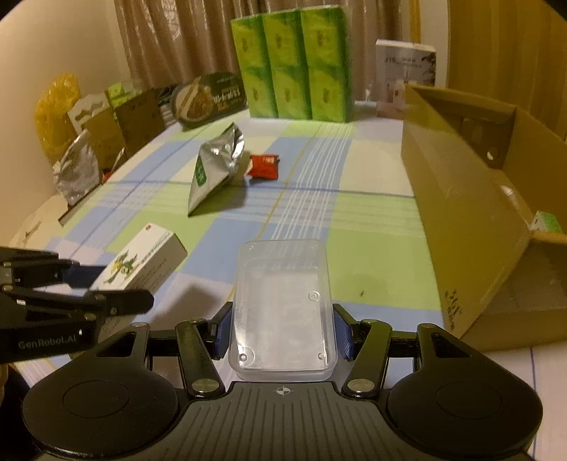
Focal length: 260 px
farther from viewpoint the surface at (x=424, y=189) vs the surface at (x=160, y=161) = the surface at (x=160, y=161)
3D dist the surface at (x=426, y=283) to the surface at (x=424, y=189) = 112 mm
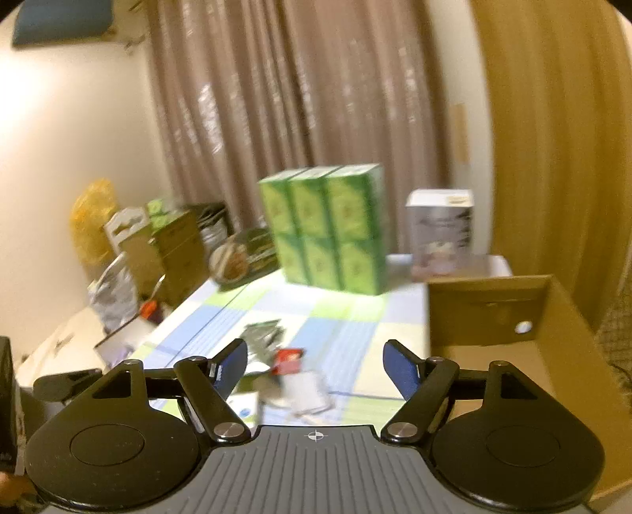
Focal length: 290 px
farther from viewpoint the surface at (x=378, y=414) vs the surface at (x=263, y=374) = the surface at (x=263, y=374)
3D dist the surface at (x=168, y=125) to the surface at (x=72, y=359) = 1605 mm
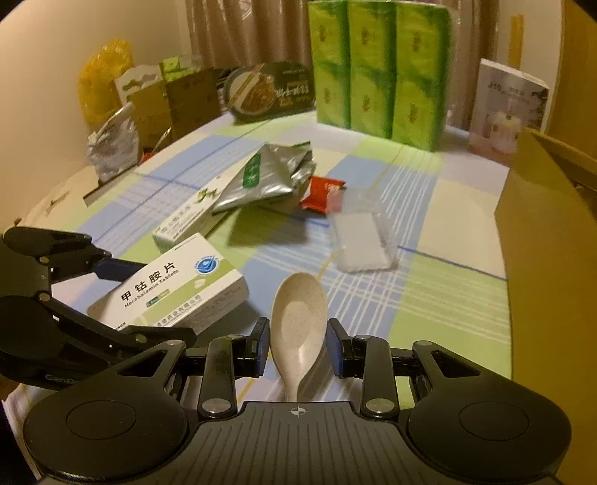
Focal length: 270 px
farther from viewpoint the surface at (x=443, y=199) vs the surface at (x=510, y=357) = the surface at (x=443, y=199)
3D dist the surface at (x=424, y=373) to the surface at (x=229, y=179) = 318 mm
